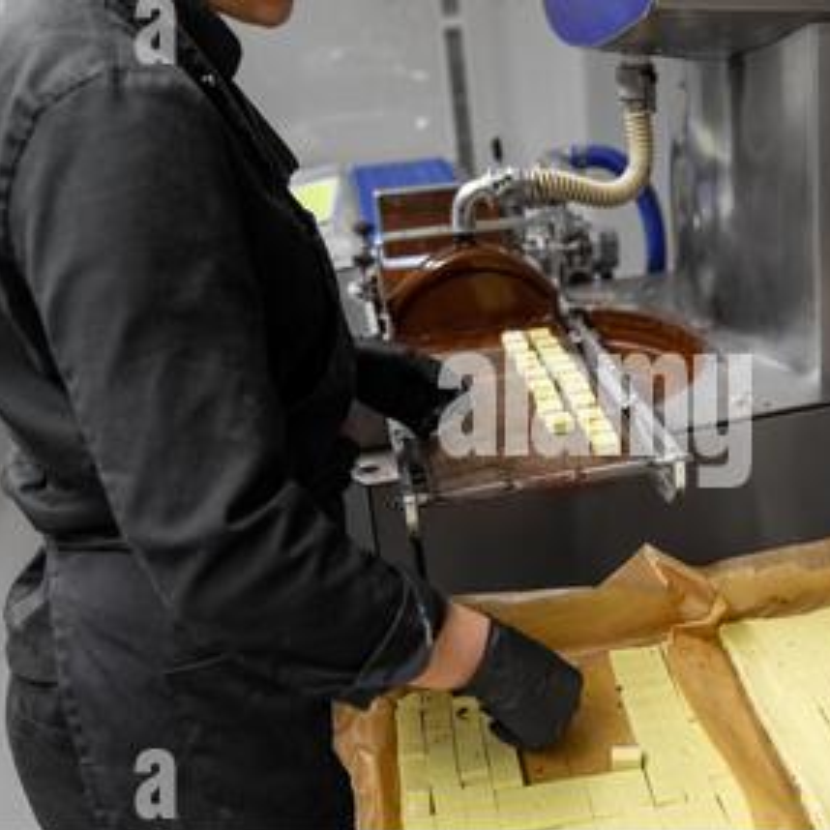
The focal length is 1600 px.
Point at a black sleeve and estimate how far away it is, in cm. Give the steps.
Position in the image: (195, 393)
Edge pixels: (68, 97), (329, 695)
Size in the image = √((329 - 68)² + (695 - 97)²) = 652 px
Real size ≈ 48.7 cm
Distance from the camera = focal length × real size / size in the image = 1600 × 48.7 / 652 = 119.5 cm
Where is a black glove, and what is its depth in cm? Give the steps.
Position in the image: (526, 692)
Edge pixels: (491, 628), (555, 744)
Size in the image = √((555 - 491)² + (744 - 628)²) = 132 px
Real size ≈ 11.3 cm
Distance from the camera = focal length × real size / size in the image = 1600 × 11.3 / 132 = 137.0 cm
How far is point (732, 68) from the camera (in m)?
1.932
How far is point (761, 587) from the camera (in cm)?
155.9
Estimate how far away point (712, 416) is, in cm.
181.2
